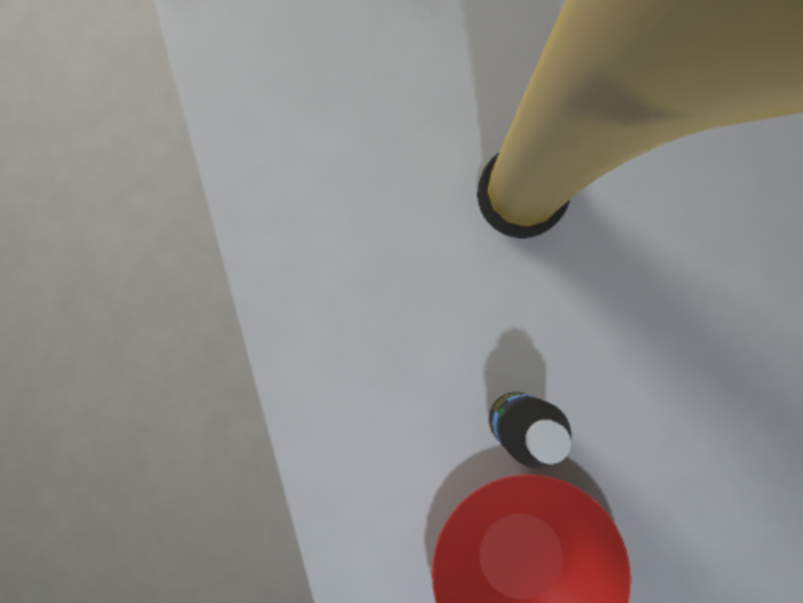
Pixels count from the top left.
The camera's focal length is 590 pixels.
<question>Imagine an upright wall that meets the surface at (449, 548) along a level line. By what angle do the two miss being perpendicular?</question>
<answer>49°</answer>
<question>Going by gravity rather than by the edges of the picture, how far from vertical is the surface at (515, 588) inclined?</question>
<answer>90°</answer>
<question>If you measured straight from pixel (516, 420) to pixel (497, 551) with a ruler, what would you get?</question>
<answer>0.18 metres</answer>
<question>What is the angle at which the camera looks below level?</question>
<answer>85°</answer>
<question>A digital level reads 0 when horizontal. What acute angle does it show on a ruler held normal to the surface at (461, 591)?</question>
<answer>44°</answer>
